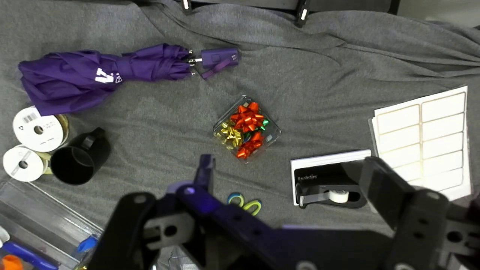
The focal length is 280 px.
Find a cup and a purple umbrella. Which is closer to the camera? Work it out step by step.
Cup: pixel (77, 160), depth ≈ 59.3 cm
Purple umbrella: pixel (70, 80), depth ≈ 49.9 cm
Depths: 49.9 < 59.3
Closer to the camera: purple umbrella
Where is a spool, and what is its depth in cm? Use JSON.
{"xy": [25, 162], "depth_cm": 61.2}
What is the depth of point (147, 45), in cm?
55.8
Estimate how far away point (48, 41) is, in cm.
54.6
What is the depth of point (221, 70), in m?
0.583
